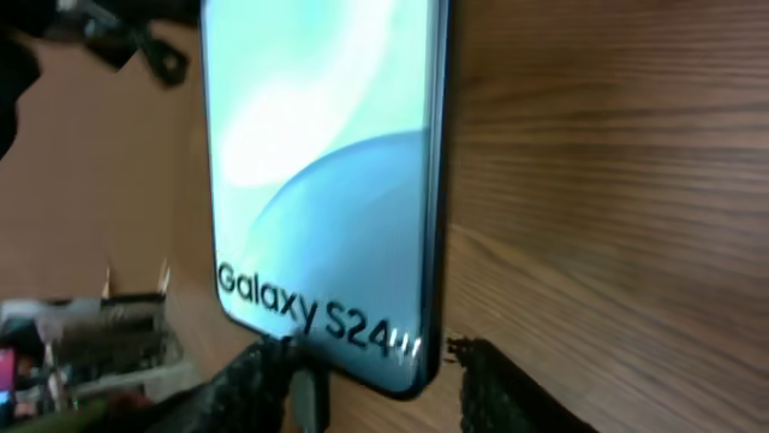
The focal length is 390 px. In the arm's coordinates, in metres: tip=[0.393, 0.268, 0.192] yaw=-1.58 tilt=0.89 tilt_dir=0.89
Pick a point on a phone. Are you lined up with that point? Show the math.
Phone: at (325, 70)
Where the gripper would land, going straight down: (380, 358)
Error right in the picture: about 0.006 m, ignoring height (the point only appears left of the landing spot because of the viewpoint)
Error up in the picture: about 0.062 m
Picture right, in the arm's axes = (cos(yaw), sin(yaw)) = (cos(-1.58), sin(-1.58)) = (-0.009, -1.000)
Picture up, in the arm's axes = (-sin(yaw), cos(yaw)) = (1.000, -0.009)
Move = error right * picture right + error up * picture up = 0.006 * (-0.009, -1.000) + 0.062 * (1.000, -0.009) = (0.062, -0.007) m
Target = tip + move = (0.393, 0.268) + (0.062, -0.007) = (0.455, 0.261) m
Distance to move = sqrt(0.062^2 + (-0.007)^2) = 0.062 m
Lined up (within 0.02 m)? 0.062 >= 0.02, so no
